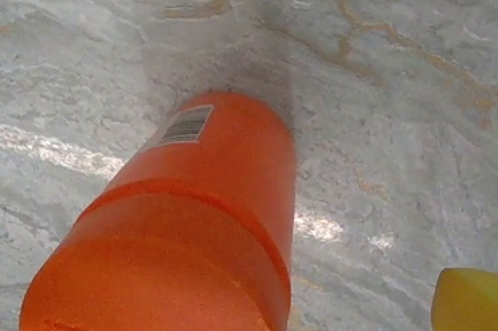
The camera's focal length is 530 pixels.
Q: If the photo is revealed on screen with a downward wipe, which of the barcode label at (185, 127) or the orange bottle at (156, 308) shows up first?
A: The barcode label.
Q: Placing a thin print of this photo face down on a lightbox and looking down through the paper, which side would the orange bottle at (156, 308) appear on: right or left?
A: Right.
Q: If a printer prints this photo starting from its bottom edge, which of the orange bottle at (156, 308) or the barcode label at (185, 127) gets printed first?
A: The orange bottle.
